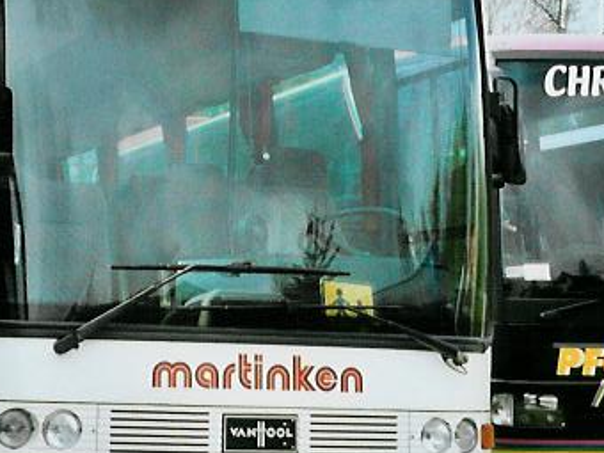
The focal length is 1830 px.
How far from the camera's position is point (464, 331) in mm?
7405

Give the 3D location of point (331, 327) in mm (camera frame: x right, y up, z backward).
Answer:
(112, -389, -7073)

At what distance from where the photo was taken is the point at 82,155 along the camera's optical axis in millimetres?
6790

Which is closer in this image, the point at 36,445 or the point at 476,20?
the point at 36,445

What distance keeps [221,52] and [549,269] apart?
4.13 metres

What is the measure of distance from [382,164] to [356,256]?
42cm

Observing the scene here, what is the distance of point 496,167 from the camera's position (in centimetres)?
777

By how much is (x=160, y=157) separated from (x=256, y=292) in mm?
628

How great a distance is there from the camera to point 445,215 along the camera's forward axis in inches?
293

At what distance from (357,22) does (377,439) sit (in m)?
1.69

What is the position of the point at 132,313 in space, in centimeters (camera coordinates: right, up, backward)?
(-62, -32, -673)

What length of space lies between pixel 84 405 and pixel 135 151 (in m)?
0.97

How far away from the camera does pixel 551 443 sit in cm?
1062

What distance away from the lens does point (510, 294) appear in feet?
35.0

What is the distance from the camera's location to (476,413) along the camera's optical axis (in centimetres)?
740

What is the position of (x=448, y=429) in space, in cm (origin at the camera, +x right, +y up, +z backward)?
(58, -80, -728)

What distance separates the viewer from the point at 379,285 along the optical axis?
23.7 ft

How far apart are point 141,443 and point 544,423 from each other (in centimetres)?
439

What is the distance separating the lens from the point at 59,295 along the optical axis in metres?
6.68
